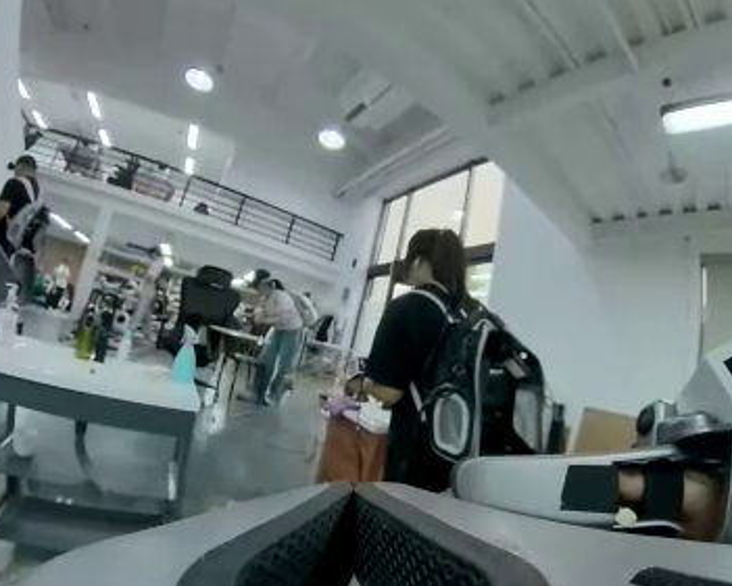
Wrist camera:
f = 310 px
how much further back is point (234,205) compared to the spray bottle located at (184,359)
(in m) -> Around 5.75 metres deeper.
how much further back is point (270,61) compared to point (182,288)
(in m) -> Around 2.75 metres deeper.
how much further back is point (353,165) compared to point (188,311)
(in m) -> Around 5.31 metres deeper.
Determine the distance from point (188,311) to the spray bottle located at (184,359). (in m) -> It comes to 1.52 metres.
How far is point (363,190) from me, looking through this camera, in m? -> Estimated at 7.30 metres.
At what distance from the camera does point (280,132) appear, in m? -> Roughly 6.75 metres.
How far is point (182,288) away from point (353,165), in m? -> Roughly 6.28 metres.
